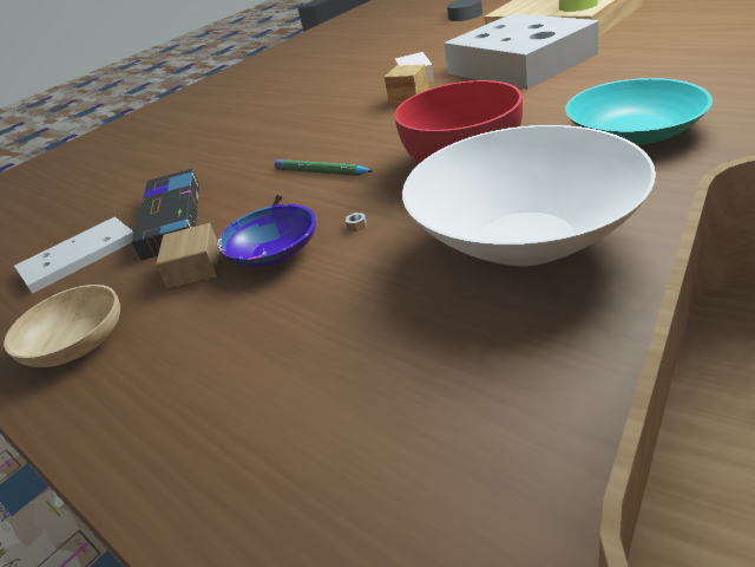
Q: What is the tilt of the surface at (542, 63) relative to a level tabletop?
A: About 90°.
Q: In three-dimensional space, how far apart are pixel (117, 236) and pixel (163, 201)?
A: About 55 mm.
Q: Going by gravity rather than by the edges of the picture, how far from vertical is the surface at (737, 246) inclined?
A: About 0°.
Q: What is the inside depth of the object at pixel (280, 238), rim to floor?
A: About 20 mm.
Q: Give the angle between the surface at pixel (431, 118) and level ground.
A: About 72°.
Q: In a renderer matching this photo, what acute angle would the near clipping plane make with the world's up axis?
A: About 36°.
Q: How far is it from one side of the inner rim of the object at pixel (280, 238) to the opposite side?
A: About 77 mm.
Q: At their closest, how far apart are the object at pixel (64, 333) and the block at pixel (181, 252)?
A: About 36 mm.
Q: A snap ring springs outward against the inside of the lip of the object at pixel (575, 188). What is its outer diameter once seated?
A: About 164 mm.
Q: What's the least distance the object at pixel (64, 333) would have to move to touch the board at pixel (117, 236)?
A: About 70 mm.
